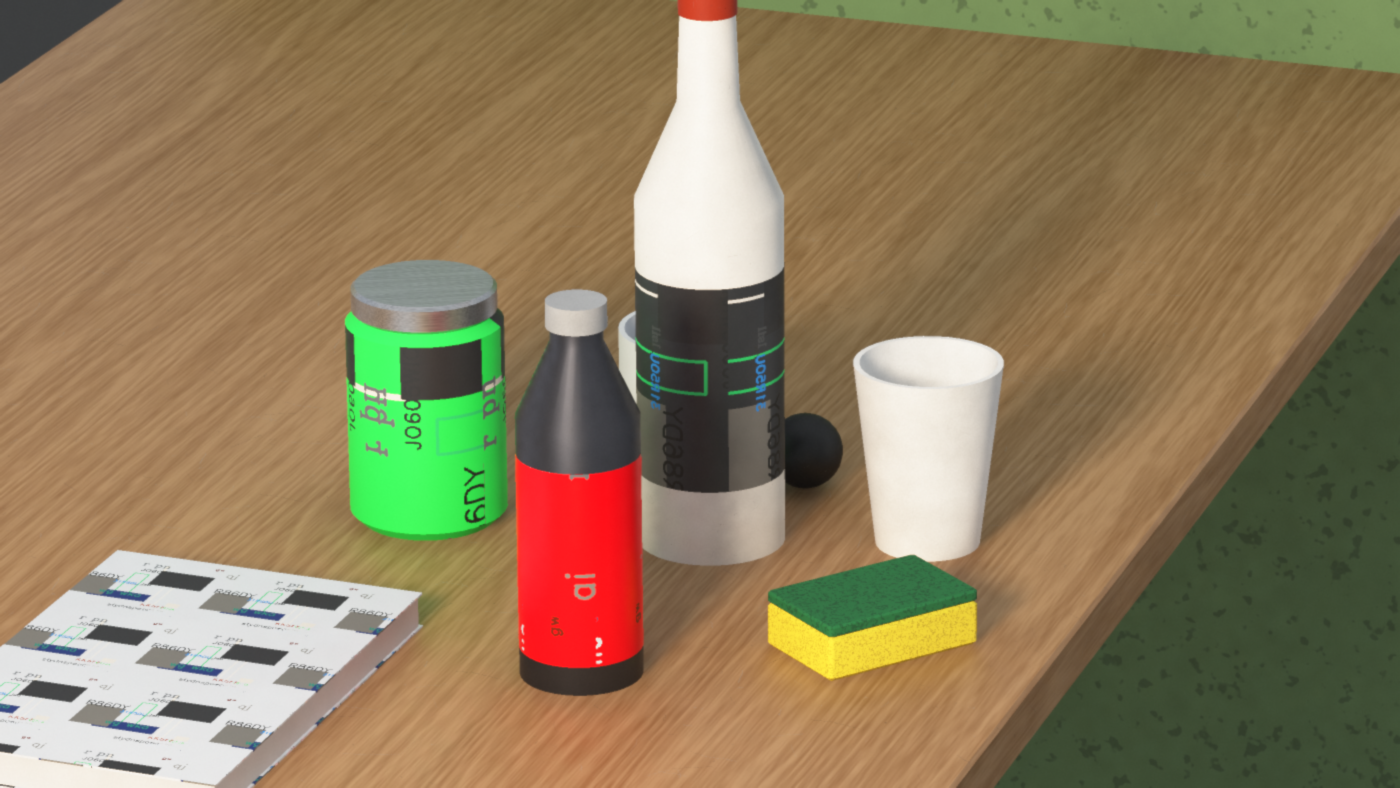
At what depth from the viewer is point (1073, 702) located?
4.271 metres

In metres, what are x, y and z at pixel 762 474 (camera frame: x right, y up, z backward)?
(0.032, -0.041, -3.286)

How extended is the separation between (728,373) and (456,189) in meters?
0.622

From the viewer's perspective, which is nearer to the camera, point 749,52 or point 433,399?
point 433,399

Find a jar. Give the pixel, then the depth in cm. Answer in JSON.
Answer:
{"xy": [426, 400], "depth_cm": 329.4}

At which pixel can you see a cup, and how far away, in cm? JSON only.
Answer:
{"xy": [928, 441], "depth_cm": 326.4}

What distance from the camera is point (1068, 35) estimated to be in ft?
13.483

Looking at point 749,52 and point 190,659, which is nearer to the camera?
point 190,659

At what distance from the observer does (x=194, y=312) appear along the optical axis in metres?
3.651

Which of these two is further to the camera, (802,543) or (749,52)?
(749,52)

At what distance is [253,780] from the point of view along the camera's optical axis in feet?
9.988

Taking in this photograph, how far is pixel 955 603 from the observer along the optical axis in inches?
125.15

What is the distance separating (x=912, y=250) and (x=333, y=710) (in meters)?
0.725

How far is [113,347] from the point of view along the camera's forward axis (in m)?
3.599

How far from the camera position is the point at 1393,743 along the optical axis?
420.2 cm

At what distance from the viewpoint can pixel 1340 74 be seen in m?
4.041

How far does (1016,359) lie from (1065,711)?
0.745 meters

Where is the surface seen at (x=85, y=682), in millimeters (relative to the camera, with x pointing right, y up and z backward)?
(-297, -139, -3112)

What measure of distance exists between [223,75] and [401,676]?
3.175 ft
